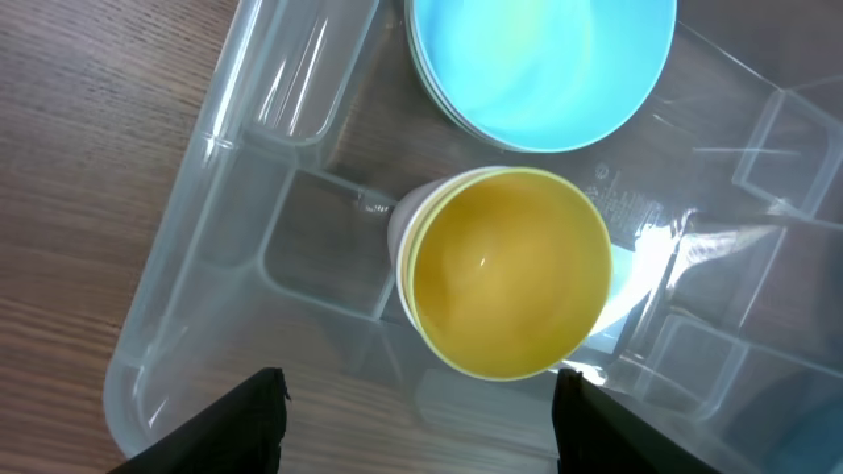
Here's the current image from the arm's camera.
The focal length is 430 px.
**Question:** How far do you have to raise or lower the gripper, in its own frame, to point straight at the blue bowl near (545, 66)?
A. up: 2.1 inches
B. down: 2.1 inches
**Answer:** A

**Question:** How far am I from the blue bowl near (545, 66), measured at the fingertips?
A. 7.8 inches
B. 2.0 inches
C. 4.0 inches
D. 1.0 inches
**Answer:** A

